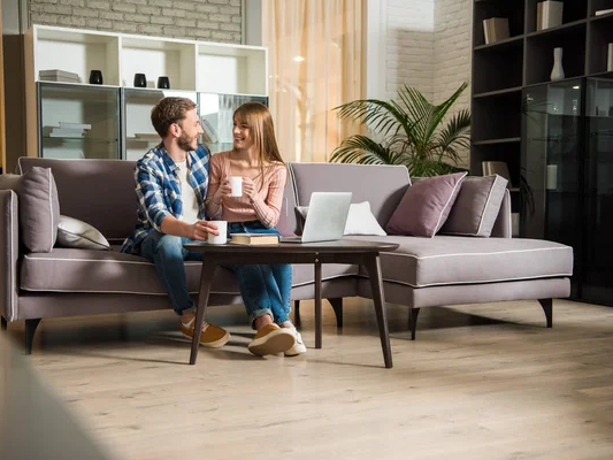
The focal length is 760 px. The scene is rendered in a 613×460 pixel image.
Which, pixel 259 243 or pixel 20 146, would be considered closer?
pixel 259 243

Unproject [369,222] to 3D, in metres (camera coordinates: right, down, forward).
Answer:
(0.33, -0.04, 3.94)

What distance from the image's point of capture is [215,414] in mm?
2163

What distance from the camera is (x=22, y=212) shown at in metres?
2.87

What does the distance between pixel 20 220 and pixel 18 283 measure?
242 millimetres

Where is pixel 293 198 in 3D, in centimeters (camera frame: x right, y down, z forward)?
(-7, -16, 392)

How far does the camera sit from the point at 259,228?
10.4 feet

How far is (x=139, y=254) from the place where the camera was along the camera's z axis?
122 inches

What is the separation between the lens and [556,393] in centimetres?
241

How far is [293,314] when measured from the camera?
4.01 m

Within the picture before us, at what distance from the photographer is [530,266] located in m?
3.50

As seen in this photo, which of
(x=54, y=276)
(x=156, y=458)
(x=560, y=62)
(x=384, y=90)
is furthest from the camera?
(x=384, y=90)

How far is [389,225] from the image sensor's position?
409 cm

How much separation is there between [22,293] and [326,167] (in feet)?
5.89

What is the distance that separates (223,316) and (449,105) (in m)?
2.79

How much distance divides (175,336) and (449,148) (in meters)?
3.40

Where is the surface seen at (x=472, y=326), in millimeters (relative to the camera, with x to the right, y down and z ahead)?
(801, 465, 3665)

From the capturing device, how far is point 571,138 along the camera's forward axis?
4.56 meters

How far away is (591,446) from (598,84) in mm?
3033

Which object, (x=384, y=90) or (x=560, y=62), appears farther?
(x=384, y=90)

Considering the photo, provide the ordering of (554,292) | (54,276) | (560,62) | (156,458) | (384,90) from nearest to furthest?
1. (156,458)
2. (54,276)
3. (554,292)
4. (560,62)
5. (384,90)

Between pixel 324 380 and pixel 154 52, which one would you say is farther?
pixel 154 52

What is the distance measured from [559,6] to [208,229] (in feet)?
11.1
